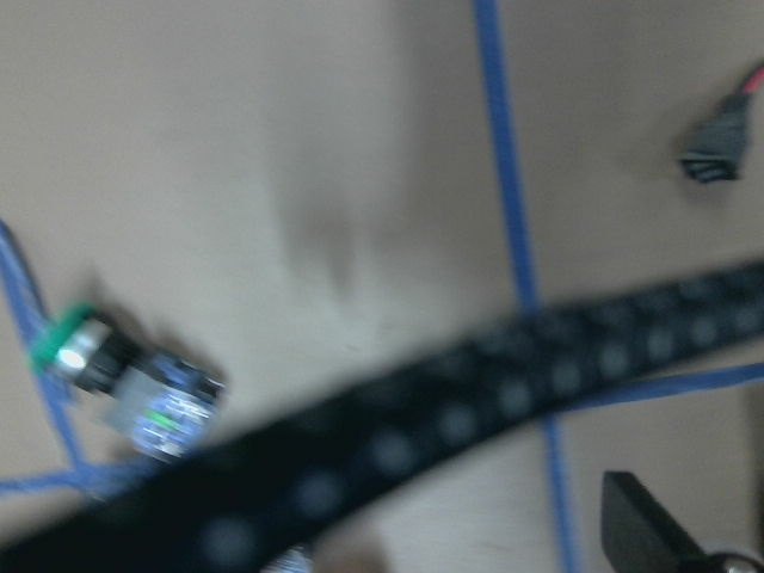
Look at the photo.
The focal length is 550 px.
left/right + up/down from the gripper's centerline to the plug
121 mm to the right; 104 mm up
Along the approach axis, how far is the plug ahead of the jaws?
79 mm
